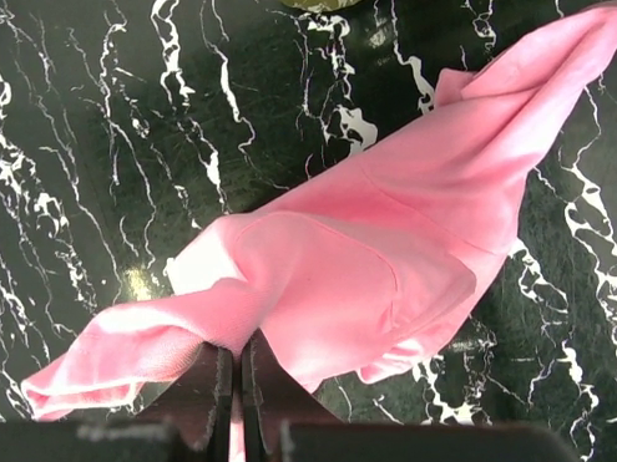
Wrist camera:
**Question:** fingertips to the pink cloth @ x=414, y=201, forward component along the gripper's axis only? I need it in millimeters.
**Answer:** 176

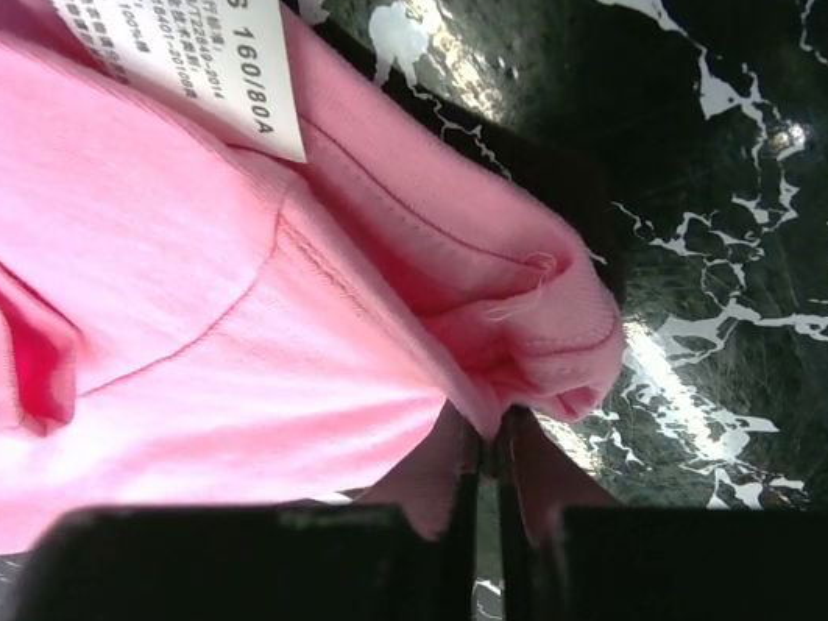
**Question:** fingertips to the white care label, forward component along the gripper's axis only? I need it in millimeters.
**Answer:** 7

